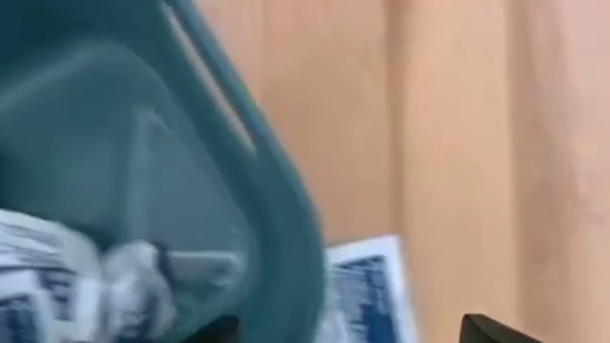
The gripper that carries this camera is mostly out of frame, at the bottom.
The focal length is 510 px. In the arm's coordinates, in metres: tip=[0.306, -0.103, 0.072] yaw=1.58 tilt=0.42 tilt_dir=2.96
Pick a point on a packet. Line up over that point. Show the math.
Packet: at (368, 337)
Going straight down, the gripper lands at: (315, 310)
Error right in the image ~ 0.019 m
Error up in the image ~ -0.010 m
Image right, in the arm's axes = (cos(yaw), sin(yaw)) = (cos(1.58), sin(1.58)) = (-0.009, 1.000)
Image up, in the arm's axes = (-sin(yaw), cos(yaw)) = (-1.000, -0.009)
Move = error right * image right + error up * image up = 0.019 * (-0.009, 1.000) + (-0.010) * (-1.000, -0.009) = (0.010, 0.019) m
New position = tip + move = (0.306, -0.103) + (0.010, 0.019) = (0.316, -0.084) m
Distance to move = sqrt(0.010**2 + 0.019**2) = 0.021 m
Lined up already (within 0.02 m)? 0.021 >= 0.02, so no
